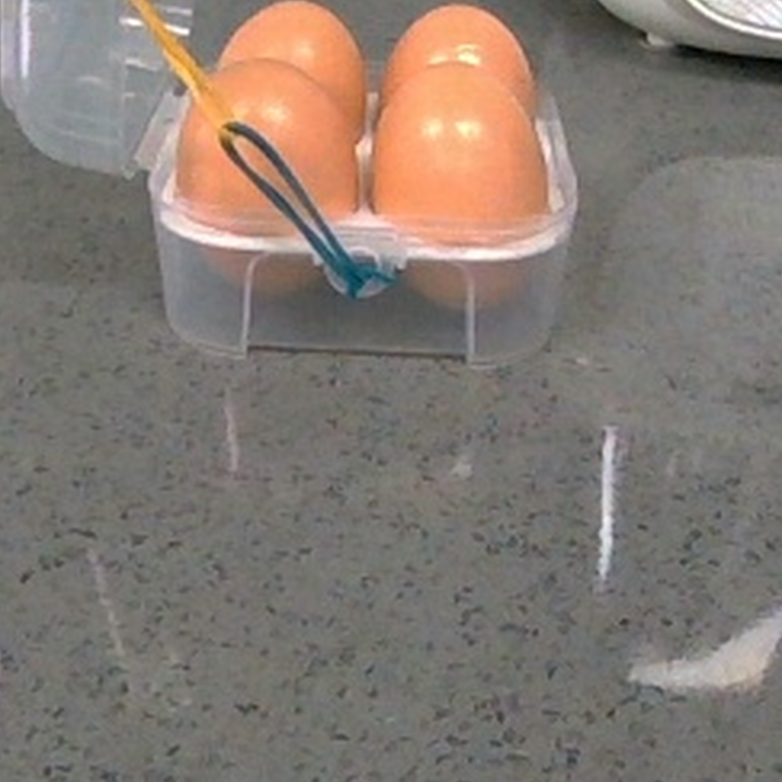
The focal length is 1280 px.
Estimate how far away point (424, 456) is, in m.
0.273
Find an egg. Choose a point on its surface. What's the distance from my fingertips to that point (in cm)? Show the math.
Where the fingertips would meet: pixel (508, 641), depth ≈ 10.2 cm
Egg: pixel (302, 33), depth ≈ 32.0 cm
Ahead = object depth - fingertip depth = 32.0 - 10.2 = 21.8 cm
Right of the fingertips ≈ -3.2 cm
Down from the fingertips ≈ -10.6 cm
Distance = √(ahead² + right² + down²) = √(21.8² + (-3.2)² + (-10.6)²) = 24.5 cm
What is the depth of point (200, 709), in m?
0.210
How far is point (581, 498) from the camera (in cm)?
26.3
